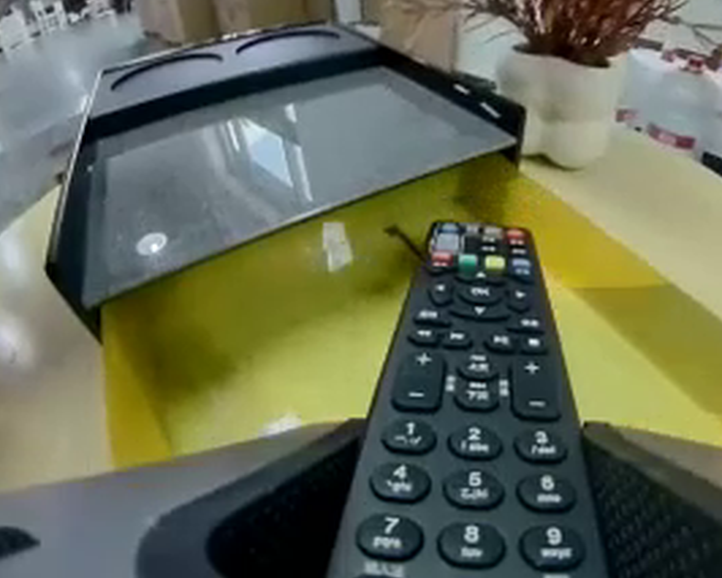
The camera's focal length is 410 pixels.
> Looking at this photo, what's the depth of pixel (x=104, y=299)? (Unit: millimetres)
I'd say 146 millimetres.
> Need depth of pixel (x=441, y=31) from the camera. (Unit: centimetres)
About 190 centimetres from the camera.
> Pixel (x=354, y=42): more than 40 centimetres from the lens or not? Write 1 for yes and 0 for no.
0
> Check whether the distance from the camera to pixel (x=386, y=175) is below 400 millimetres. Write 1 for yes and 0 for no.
1
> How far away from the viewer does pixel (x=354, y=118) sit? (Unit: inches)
I'd estimate 8 inches.
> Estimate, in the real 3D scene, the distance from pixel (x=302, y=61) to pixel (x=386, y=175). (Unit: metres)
Around 0.14 metres.
